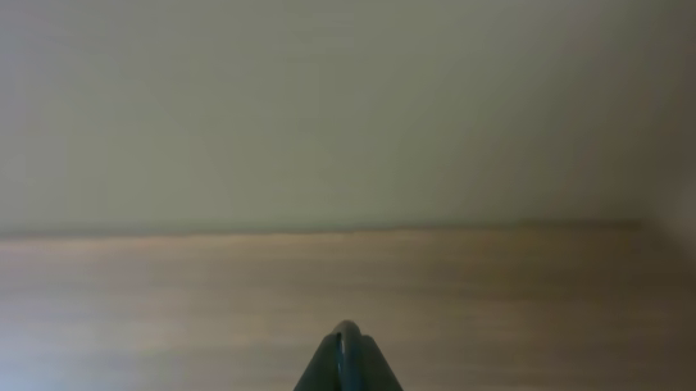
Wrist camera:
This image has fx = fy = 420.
When the pale wall at column 328, row 87 and the surface at column 187, row 242 are compared by distance to the camera, the closer is the pale wall at column 328, row 87.
The distance of the surface at column 523, row 226 from the pale wall at column 328, row 87 is about 398 millimeters.
In the comparison between the surface at column 74, row 240 and the surface at column 596, row 387, the closer to the camera is the surface at column 596, row 387.
The distance between the camera and the surface at column 339, row 232 comes out to 647 millimeters.
